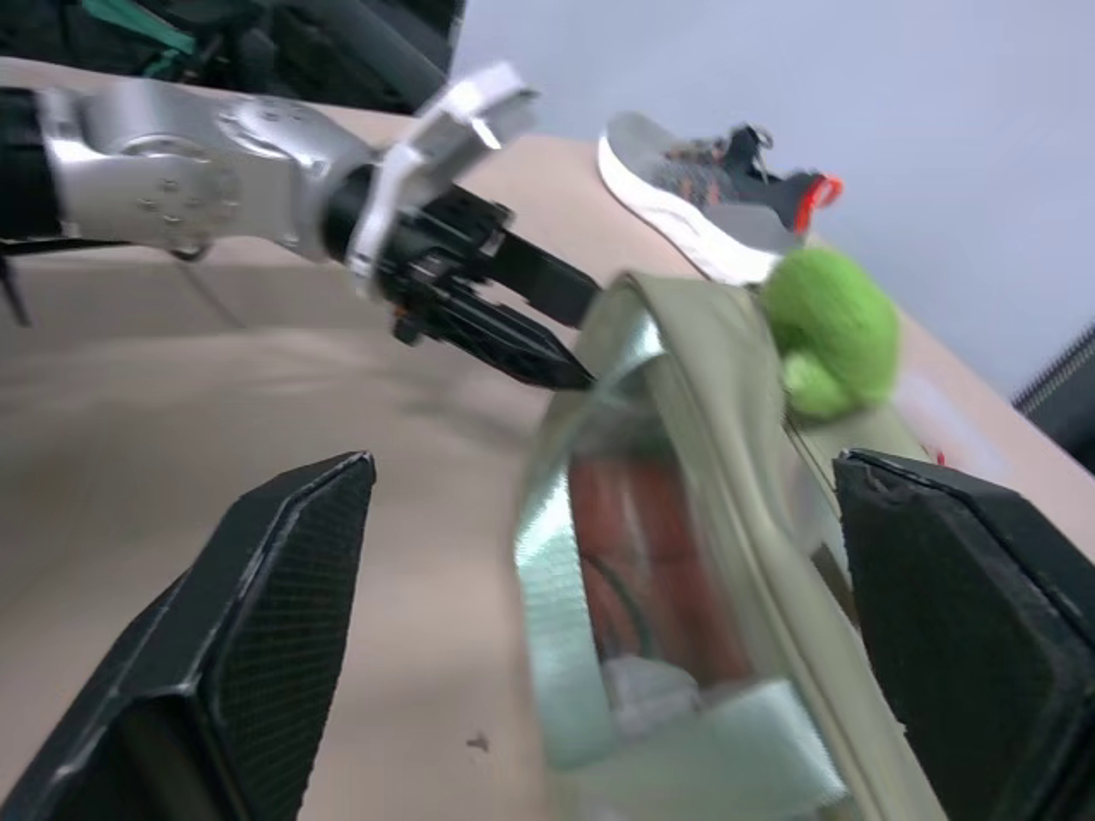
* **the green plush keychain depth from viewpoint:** 0.24 meters
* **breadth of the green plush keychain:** 0.04 meters
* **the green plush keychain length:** 0.06 meters
